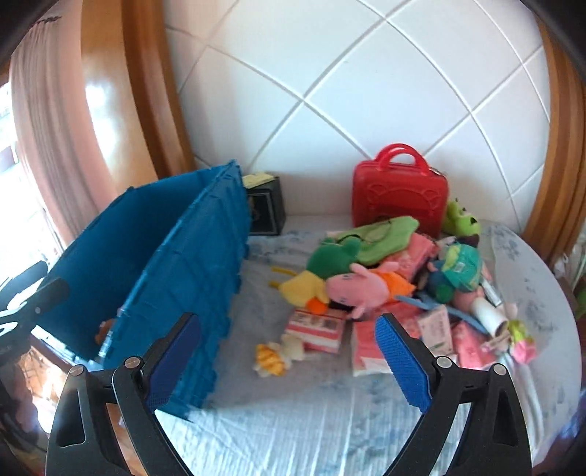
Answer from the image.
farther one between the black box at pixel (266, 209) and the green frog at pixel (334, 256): black box
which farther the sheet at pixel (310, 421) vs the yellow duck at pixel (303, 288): yellow duck
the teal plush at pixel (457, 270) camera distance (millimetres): 384
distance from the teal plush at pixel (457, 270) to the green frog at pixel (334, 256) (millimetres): 284
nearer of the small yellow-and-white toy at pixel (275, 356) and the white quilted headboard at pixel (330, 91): small yellow-and-white toy
